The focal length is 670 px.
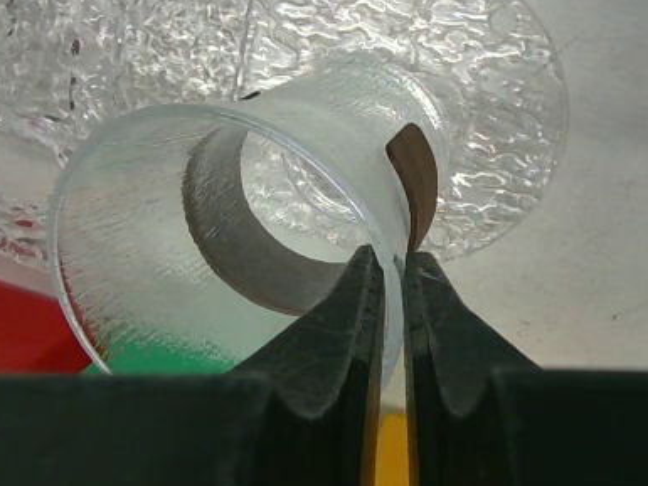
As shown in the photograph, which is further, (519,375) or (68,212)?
(68,212)

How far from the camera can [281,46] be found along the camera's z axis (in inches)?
9.58

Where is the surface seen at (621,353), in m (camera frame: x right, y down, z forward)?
(0.116, 0.043, 0.250)

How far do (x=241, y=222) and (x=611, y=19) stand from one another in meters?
0.137

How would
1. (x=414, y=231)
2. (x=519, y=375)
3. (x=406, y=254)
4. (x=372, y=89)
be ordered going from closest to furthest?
(x=519, y=375), (x=406, y=254), (x=414, y=231), (x=372, y=89)

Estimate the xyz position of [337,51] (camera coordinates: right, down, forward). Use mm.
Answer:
(5, -70, 237)

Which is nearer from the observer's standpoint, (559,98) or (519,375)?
(519,375)

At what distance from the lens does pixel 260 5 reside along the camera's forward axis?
240mm

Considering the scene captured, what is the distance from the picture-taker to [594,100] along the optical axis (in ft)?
0.709

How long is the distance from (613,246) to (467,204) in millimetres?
56

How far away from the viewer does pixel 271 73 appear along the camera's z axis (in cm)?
24.9

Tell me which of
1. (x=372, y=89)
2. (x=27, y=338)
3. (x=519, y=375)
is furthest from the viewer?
(x=27, y=338)

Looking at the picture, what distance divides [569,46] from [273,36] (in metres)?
0.107

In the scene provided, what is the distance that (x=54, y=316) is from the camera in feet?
1.025

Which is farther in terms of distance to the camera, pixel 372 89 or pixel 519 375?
pixel 372 89

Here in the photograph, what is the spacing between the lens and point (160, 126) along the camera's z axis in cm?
14.7

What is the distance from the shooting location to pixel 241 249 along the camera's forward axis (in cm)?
20.2

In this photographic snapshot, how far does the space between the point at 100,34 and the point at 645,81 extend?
0.169 metres

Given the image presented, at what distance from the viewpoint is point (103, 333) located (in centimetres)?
16.5

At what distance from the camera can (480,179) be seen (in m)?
0.240

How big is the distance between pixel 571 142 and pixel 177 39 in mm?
152

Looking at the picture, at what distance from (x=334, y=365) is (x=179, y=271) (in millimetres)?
109

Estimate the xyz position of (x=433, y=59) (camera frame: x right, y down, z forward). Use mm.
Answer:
(39, -65, 228)
